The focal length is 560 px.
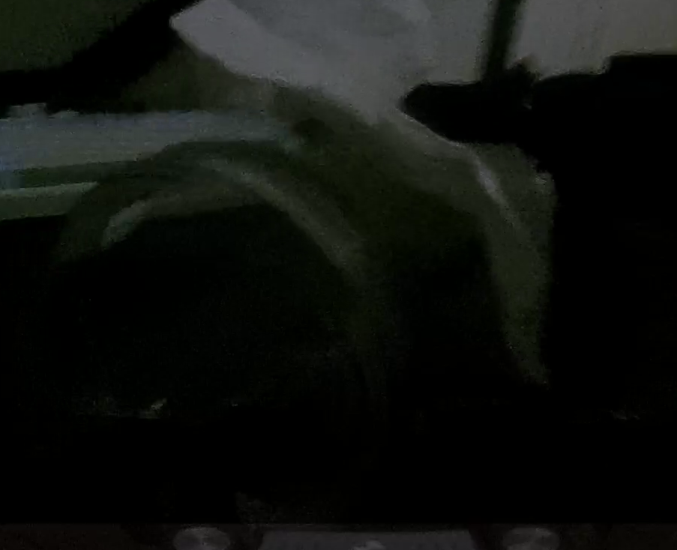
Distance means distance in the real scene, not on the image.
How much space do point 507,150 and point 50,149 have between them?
0.300 m

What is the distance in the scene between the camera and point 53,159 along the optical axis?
32.0cm

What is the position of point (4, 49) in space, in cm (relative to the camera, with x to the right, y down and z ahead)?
(-34.3, -22.2, 46.2)

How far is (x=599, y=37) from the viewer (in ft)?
3.571

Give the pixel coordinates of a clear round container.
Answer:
(298,252)

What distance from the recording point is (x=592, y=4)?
1032 millimetres

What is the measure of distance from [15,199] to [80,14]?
327 mm

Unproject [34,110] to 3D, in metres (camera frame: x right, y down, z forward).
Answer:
(-0.258, -0.134, 0.410)

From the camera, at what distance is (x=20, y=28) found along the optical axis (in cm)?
46.3

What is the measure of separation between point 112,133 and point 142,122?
0.130 ft

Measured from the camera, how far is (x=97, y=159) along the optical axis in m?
0.334

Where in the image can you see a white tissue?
(313, 34)

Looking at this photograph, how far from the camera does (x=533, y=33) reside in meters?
0.962

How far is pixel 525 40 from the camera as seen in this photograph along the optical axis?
957 mm

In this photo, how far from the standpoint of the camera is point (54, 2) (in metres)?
0.474
